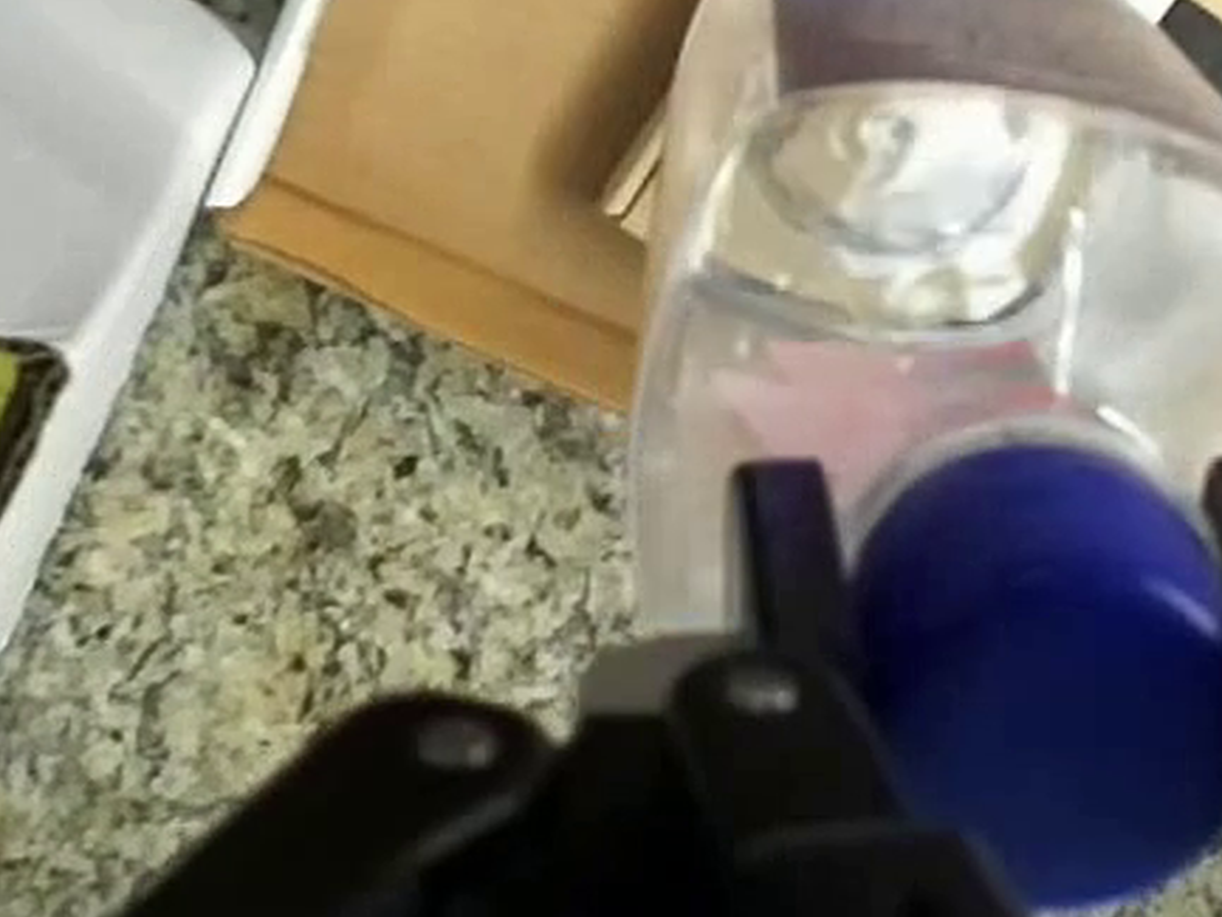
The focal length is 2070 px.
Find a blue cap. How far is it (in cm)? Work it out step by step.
Position in the image: (1051, 630)
Opposite edges: (994, 450), (1122, 897)
Span in the image = √((1122 − 994)² + (897 − 450)²) = 465 px
Physical span ≈ 3.4 cm
Distance from the camera = focal length × physical span ÷ span in the image = 2070 × 3.4 ÷ 465 = 15.1 cm
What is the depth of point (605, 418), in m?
0.581
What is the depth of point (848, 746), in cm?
12.3
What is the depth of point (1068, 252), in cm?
19.7
